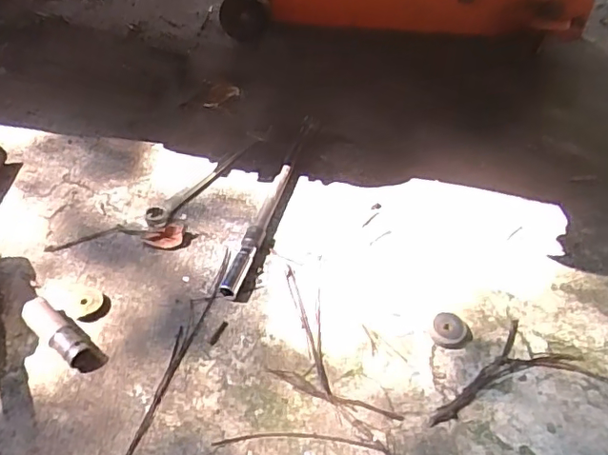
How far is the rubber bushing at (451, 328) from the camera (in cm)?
51.1
